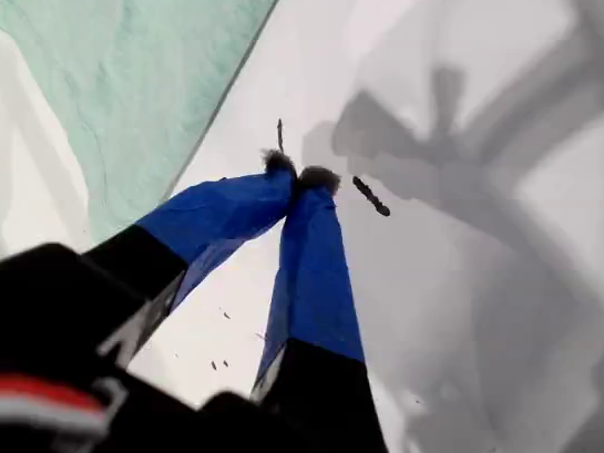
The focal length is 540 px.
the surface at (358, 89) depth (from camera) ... 6.6 inches
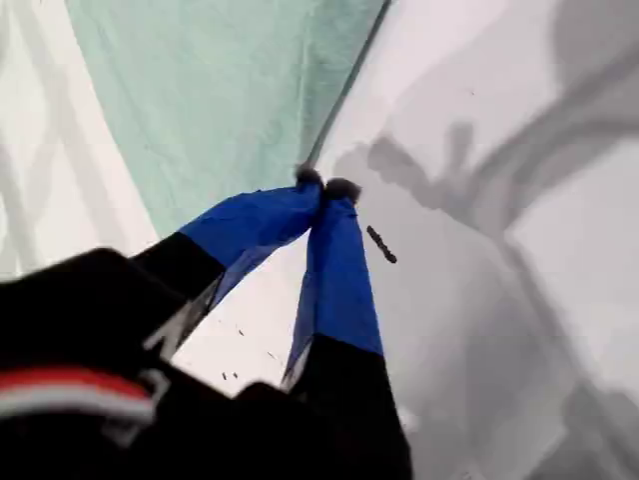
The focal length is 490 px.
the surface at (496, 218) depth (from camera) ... 6.1 inches
